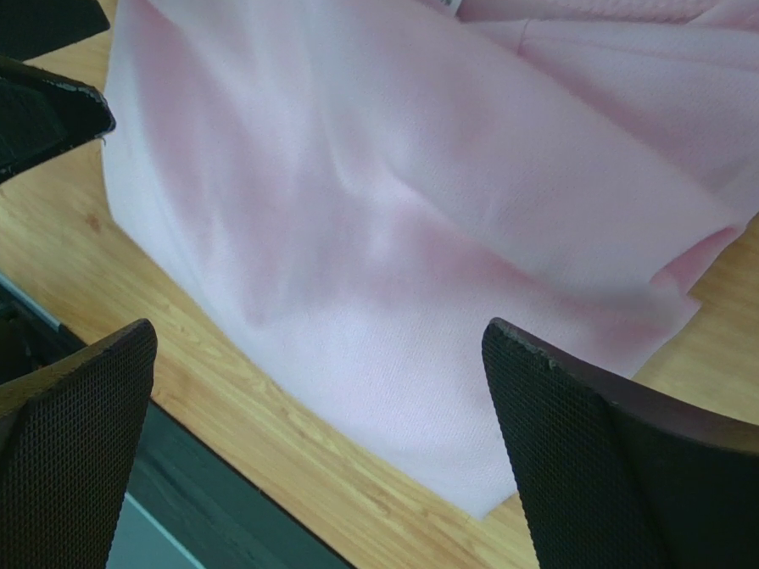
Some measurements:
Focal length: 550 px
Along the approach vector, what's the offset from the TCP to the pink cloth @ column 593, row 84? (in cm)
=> roughly 7.0 centimetres
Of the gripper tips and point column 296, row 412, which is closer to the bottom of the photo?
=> point column 296, row 412
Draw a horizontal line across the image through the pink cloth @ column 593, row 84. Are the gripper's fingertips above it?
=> no
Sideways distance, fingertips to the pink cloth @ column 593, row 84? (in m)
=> right by 0.085 metres
